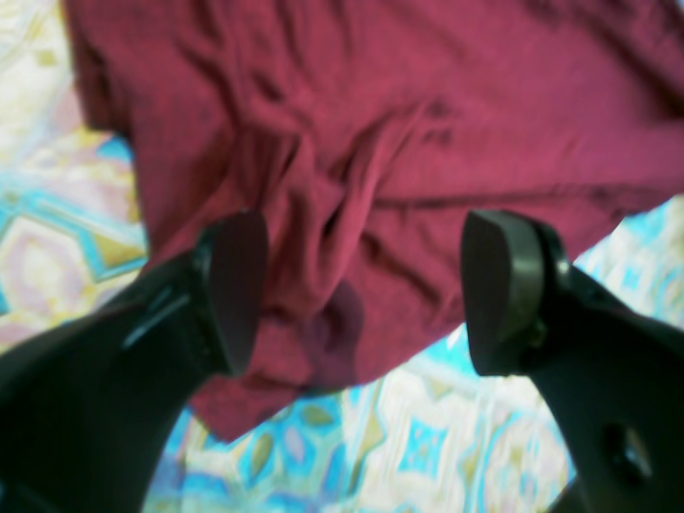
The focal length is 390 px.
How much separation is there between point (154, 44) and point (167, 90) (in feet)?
0.070

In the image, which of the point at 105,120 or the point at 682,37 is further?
the point at 682,37

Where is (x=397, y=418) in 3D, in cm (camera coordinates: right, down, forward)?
(3.0, 8.8, 20.7)

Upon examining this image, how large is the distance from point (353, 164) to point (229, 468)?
153mm

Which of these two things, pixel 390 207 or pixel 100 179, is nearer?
pixel 100 179

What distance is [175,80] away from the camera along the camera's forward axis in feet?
0.604

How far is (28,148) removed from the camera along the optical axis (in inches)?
6.37

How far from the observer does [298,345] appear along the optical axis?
0.599ft

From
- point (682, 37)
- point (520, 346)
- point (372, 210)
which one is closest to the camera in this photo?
point (520, 346)

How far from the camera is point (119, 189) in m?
0.172

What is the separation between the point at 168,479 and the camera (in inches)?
6.39

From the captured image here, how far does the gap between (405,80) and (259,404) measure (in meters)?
0.201

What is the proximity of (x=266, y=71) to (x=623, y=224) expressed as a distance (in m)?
0.319

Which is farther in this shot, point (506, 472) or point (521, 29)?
point (521, 29)

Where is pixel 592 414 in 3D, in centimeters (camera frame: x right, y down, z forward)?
(4.7, 3.0, 6.9)

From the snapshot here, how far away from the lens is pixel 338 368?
189 mm

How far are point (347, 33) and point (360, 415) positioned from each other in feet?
0.704

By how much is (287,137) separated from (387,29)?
12.6cm

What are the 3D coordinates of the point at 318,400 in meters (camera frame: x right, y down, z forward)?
(-0.011, 0.071, 0.192)

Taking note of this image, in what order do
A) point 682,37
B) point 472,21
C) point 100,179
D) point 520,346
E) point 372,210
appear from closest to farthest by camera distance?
point 520,346
point 100,179
point 372,210
point 472,21
point 682,37

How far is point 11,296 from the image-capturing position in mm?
153

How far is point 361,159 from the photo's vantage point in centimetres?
20.2

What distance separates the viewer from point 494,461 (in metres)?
0.228
